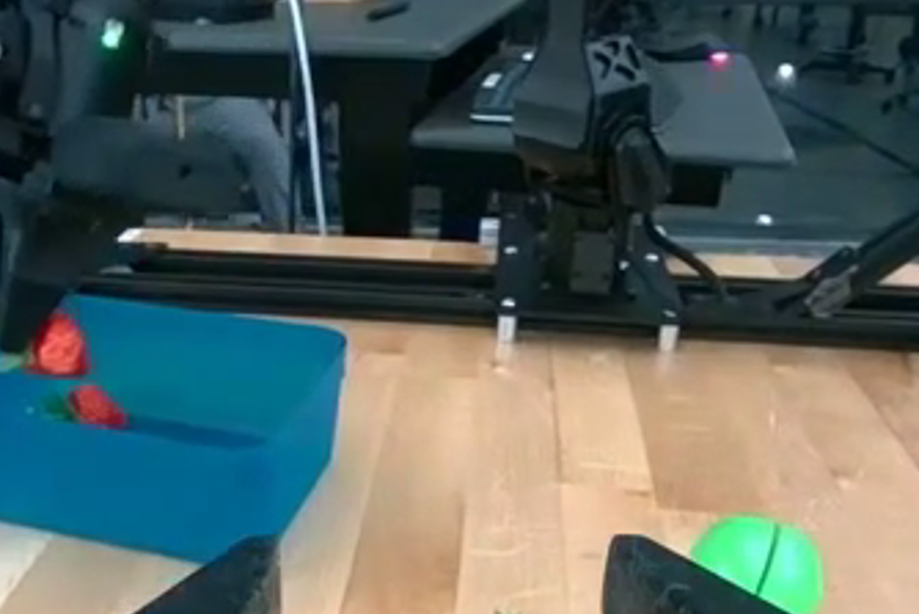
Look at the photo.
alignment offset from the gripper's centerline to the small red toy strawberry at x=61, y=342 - 6.1 inches left, 2.0 inches down.
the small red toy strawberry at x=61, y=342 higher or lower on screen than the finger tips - Higher.
